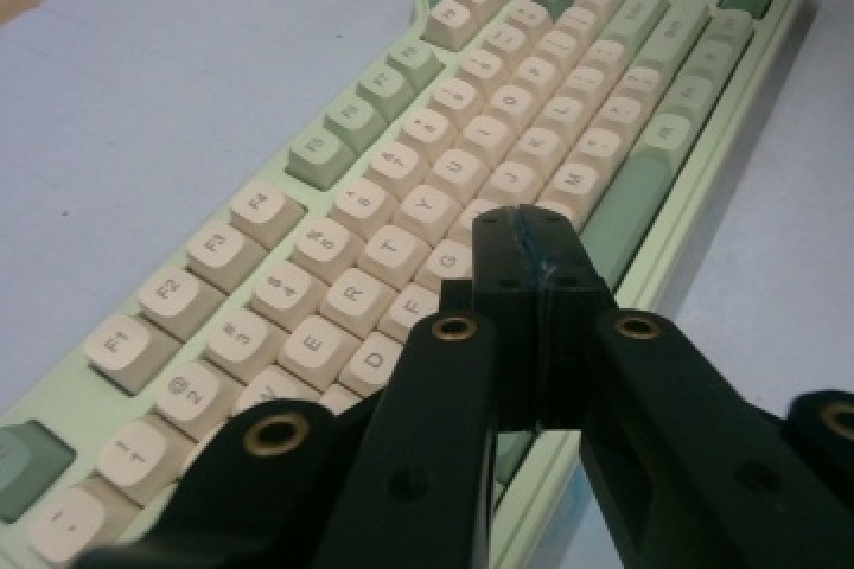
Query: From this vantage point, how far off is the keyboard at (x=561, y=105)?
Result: It's about 19.0 cm away.
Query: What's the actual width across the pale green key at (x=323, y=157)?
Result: About 2.0 cm across.
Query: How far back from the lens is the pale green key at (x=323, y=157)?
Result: Depth: 17.6 cm.
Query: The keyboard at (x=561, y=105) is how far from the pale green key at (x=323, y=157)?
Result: About 8.7 cm.
